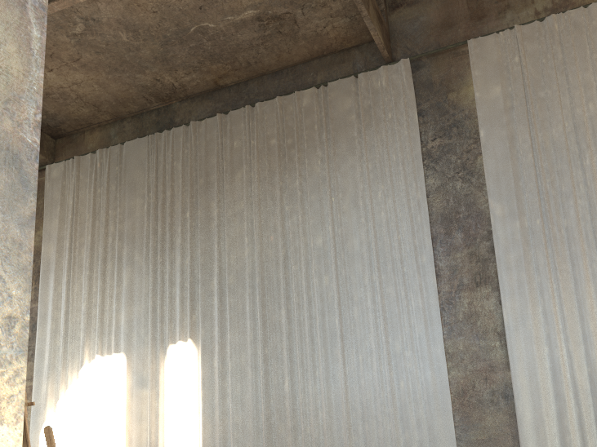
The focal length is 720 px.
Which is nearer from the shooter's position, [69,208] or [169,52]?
[169,52]

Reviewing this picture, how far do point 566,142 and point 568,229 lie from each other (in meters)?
1.37

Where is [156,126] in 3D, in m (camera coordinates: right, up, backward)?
(-2.77, 1.86, -14.51)

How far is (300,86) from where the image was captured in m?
13.4

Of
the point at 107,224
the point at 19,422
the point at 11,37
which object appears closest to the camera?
the point at 19,422

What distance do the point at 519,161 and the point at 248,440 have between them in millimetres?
6031

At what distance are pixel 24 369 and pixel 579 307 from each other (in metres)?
8.45

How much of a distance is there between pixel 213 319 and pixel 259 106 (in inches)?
157

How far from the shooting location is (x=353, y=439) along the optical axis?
10.4 meters

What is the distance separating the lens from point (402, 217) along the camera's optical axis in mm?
11429

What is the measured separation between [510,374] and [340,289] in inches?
117

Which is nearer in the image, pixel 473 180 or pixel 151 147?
pixel 473 180

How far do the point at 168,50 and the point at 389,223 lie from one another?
503 centimetres

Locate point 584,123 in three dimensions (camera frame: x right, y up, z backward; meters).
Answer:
(4.24, 1.47, -10.77)

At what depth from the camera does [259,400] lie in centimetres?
1131

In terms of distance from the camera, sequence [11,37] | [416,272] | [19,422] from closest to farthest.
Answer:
1. [19,422]
2. [11,37]
3. [416,272]

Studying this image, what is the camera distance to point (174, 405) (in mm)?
11894

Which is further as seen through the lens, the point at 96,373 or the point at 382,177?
the point at 96,373

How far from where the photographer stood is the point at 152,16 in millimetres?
12356

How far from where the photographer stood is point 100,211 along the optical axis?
46.4 ft

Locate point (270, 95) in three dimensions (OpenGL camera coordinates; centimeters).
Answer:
(-50, 233, -1364)

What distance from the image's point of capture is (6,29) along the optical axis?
12.0 ft

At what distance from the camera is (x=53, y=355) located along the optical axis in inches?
524
